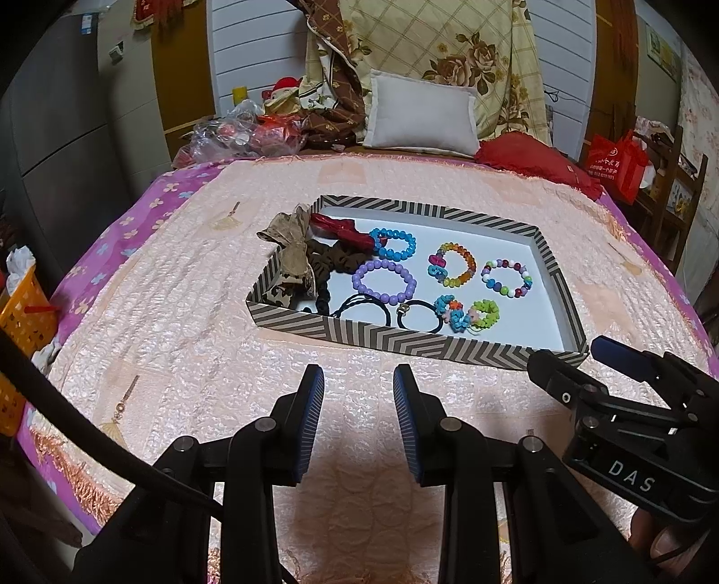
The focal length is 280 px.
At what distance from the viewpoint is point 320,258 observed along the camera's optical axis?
0.305 m

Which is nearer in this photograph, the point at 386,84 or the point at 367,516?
the point at 367,516

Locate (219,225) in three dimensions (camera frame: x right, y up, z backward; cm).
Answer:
(-23.9, 13.0, -41.7)

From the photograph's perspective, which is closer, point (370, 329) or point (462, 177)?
point (370, 329)

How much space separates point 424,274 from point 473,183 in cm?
35.4

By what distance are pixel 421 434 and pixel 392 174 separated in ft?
1.857

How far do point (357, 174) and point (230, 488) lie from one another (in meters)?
0.591

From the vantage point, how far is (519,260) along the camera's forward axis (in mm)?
335

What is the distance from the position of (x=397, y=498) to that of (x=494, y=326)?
0.190 meters

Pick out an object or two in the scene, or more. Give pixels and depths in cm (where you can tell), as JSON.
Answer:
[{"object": "flower-bead bracelet", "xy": [473, 312]}, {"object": "tan ribbon bow", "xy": [288, 247], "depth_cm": 27.9}, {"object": "red fabric bow", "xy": [341, 227]}, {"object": "pink quilted bedspread", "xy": [188, 323], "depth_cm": 26.9}, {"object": "brown scrunchie", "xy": [332, 261], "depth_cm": 30.6}, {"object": "mixed round-bead bracelet", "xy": [507, 280]}]

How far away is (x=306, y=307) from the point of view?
10.91 inches

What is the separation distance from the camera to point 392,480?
0.550 feet

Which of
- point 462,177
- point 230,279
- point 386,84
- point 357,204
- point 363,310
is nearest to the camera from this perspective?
point 363,310

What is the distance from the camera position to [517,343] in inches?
9.62

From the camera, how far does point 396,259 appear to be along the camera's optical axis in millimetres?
329

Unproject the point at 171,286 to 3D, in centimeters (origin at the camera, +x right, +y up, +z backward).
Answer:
(-25.8, 2.2, -31.5)

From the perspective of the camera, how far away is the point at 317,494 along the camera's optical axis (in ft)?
0.525

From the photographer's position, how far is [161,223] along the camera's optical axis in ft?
1.475
